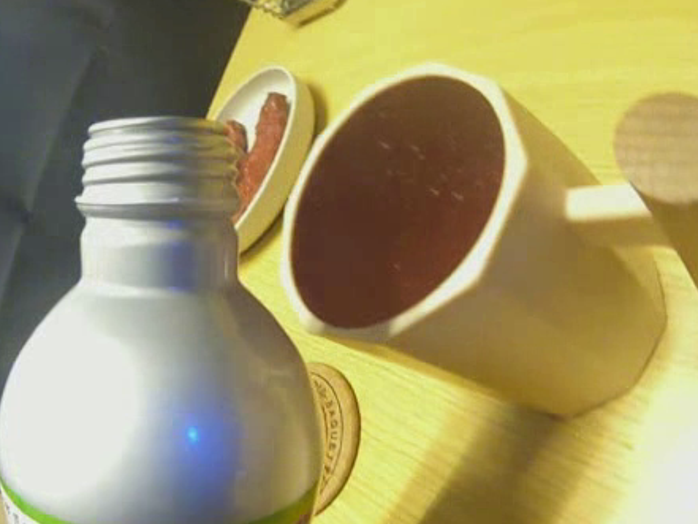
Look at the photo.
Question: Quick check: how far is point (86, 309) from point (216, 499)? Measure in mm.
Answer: 41 mm

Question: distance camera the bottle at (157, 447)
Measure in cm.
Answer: 6.5 cm

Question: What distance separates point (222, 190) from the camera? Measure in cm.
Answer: 8.6 cm

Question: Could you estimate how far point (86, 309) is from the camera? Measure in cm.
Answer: 7.5 cm

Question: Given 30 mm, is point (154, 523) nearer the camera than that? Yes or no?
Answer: no

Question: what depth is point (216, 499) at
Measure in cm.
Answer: 6.7 cm

